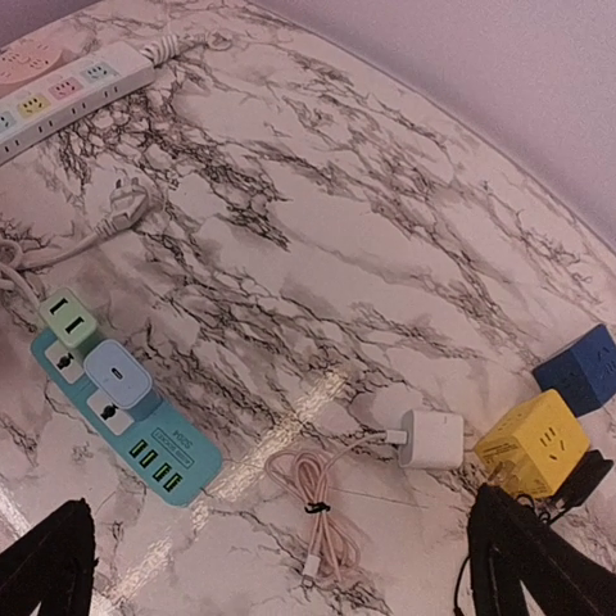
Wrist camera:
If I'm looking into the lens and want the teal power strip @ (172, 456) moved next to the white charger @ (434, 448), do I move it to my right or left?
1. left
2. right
1
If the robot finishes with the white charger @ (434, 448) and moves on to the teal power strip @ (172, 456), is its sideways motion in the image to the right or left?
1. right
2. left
2
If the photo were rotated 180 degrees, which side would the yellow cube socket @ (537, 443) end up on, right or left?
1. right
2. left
2
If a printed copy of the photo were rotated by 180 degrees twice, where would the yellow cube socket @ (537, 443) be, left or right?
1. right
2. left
1
